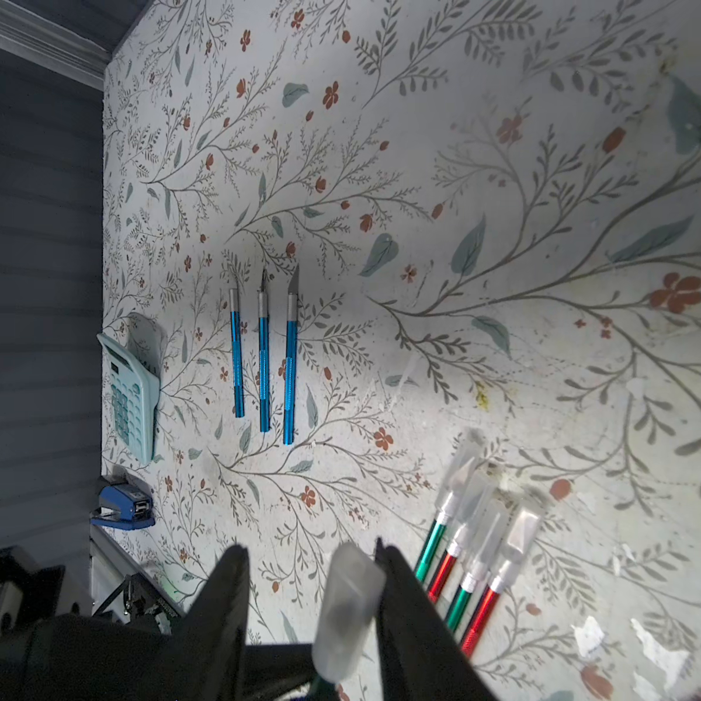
(1) Work out how far the translucent protective cap seen at (354, 582) is from the camera's viewpoint.
Options: 13 cm | 4 cm | 5 cm | 8 cm
Solution: 8 cm
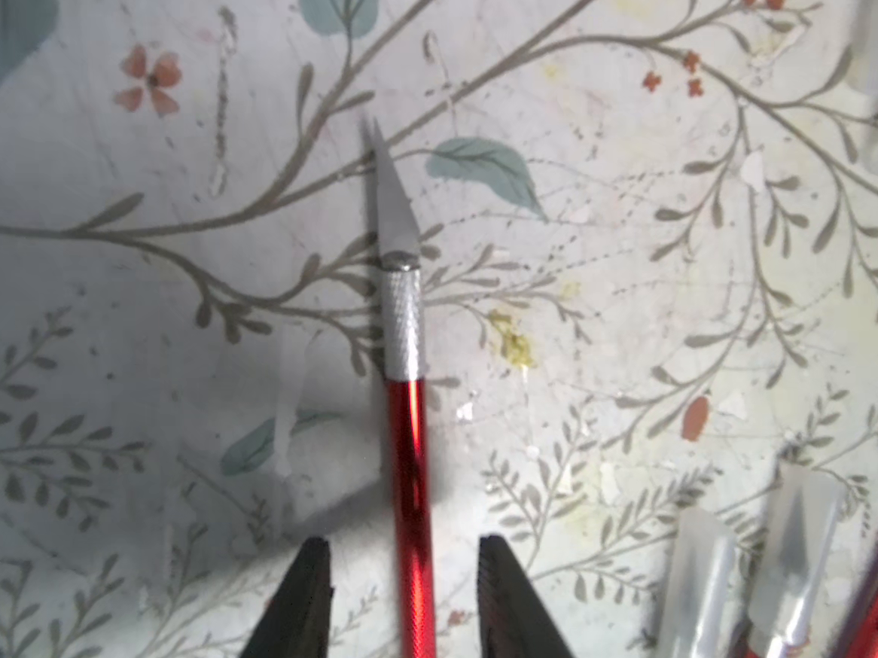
(2) Work out how far the red carving knife seen at (397, 233) is from the camera's viewpoint.
Options: 21 cm | 45 cm | 4 cm | 10 cm
Solution: 10 cm
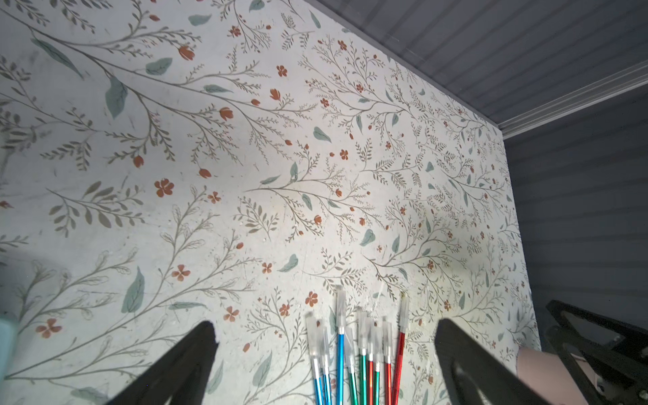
(3) Work out how far the blue handle seen at (340, 336) is from the camera's viewpoint.
Options: 51 cm | 28 cm
Solution: 28 cm
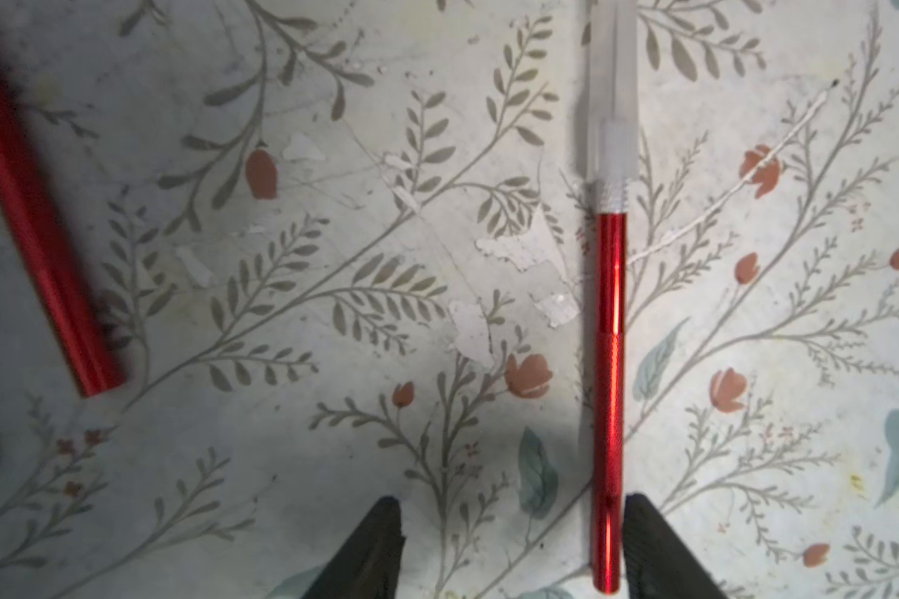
(4) Work out how far the red carving knife seen at (612, 147) is from the camera's viewpoint.
Options: 28 cm | 14 cm | 10 cm | 20 cm
Solution: 10 cm
